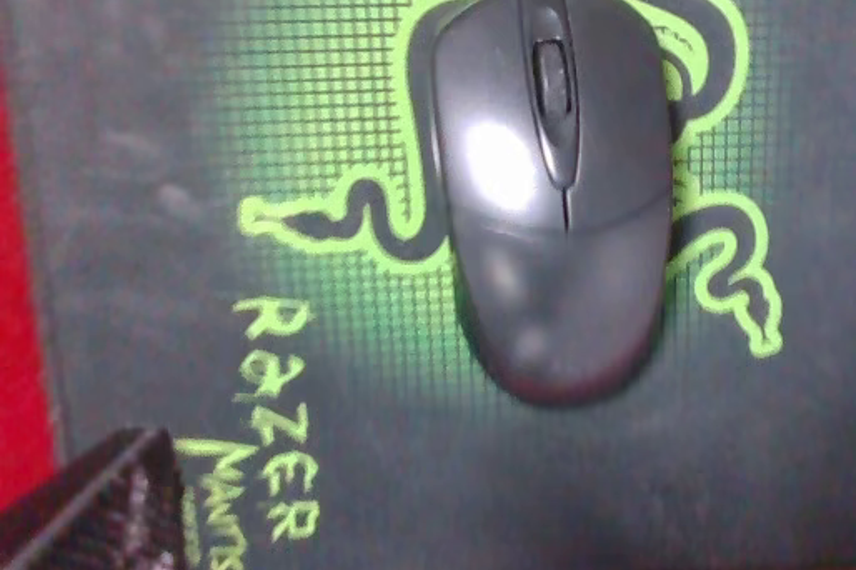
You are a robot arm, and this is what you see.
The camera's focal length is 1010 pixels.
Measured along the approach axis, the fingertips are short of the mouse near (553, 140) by 133 mm.
